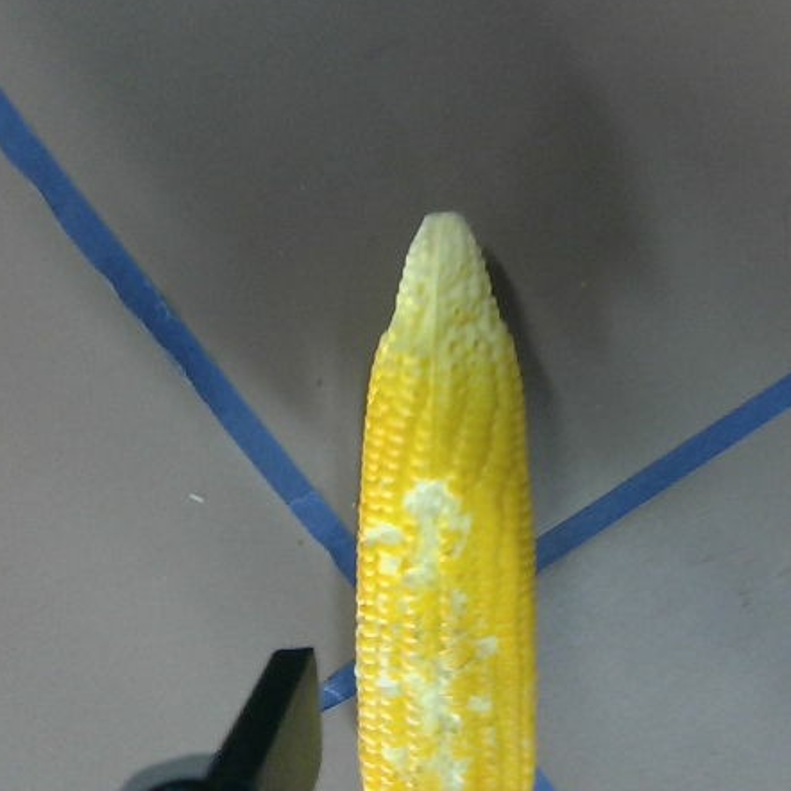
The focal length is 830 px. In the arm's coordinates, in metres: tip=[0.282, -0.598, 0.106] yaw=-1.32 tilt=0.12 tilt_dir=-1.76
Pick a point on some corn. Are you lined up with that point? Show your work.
Corn: at (446, 550)
Spot straight below the gripper: (521, 537)
Offset right in the image ≈ -0.021 m
Offset up in the image ≈ 0.000 m
Image right, in the arm's axes = (cos(yaw), sin(yaw)) = (cos(-1.32), sin(-1.32)) = (0.248, -0.969)
Image up, in the arm's axes = (-sin(yaw), cos(yaw)) = (0.969, 0.248)
Move = offset right · image right + offset up · image up = -0.021 · (0.248, -0.969) + 0.000 · (0.969, 0.248) = (-0.005, 0.020) m
Target = tip + move = (0.282, -0.598) + (-0.005, 0.020) = (0.277, -0.578) m
Length of the move = √((-0.005)² + 0.020²) = 0.021 m
Lined up (within 0.02 m)? 0.021 ≥ 0.02, so no
